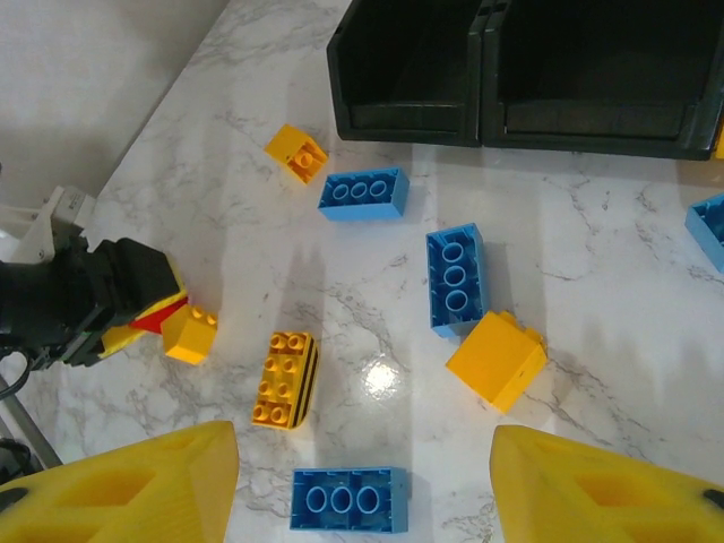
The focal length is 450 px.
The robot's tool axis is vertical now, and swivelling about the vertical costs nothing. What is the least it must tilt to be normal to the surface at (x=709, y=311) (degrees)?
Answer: 0
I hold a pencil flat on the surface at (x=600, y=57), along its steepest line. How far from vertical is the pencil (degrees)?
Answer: 89
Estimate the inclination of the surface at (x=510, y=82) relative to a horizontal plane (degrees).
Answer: 86
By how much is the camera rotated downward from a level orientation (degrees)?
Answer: 52
